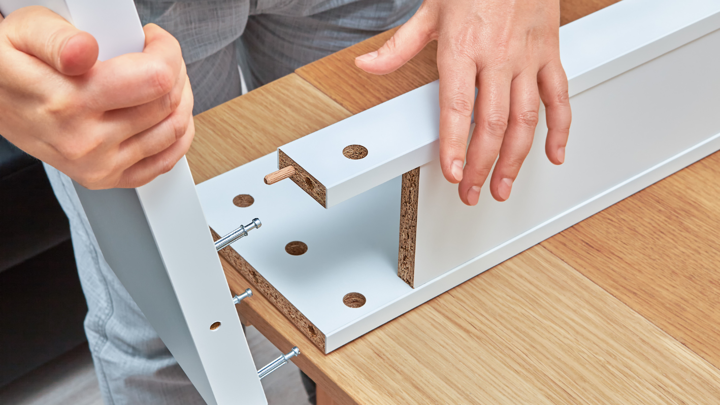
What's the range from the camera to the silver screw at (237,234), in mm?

513

